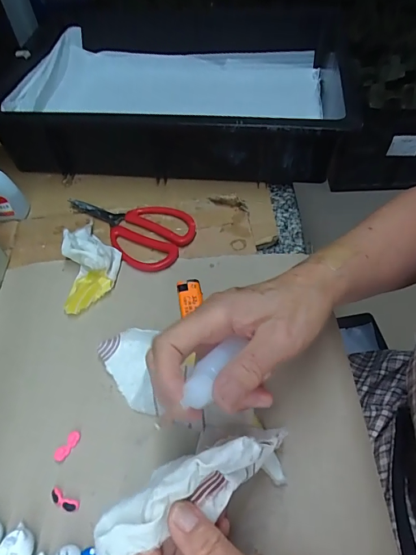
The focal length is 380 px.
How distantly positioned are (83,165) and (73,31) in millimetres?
308

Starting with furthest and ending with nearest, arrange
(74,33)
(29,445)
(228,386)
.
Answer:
(74,33) > (29,445) > (228,386)

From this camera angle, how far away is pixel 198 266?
0.40 metres

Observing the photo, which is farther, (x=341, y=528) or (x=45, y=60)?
(x=45, y=60)

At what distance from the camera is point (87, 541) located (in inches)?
10.54

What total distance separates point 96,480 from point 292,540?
0.15 m

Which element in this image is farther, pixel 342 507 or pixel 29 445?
pixel 29 445

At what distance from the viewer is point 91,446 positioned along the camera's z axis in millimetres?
309

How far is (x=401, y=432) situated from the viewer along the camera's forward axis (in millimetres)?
355

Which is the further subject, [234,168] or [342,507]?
[234,168]

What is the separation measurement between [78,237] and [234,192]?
18.9cm

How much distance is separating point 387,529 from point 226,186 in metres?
0.38

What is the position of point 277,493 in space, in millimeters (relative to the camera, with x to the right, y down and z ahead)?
(52, 161, 285)

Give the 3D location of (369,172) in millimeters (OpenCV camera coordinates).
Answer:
(645, -421, 1530)

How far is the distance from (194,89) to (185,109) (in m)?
0.04

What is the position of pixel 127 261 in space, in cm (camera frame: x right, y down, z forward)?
(-8.6, -1.7, 40.8)

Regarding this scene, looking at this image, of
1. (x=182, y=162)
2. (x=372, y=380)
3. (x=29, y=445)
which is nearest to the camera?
(x=29, y=445)

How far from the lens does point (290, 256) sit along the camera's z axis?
407 millimetres

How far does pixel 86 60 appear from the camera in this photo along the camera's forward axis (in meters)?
0.67

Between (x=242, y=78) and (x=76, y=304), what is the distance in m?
0.50

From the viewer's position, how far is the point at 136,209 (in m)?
0.45

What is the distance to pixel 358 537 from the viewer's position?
0.27m

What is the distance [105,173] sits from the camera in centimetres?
50.7
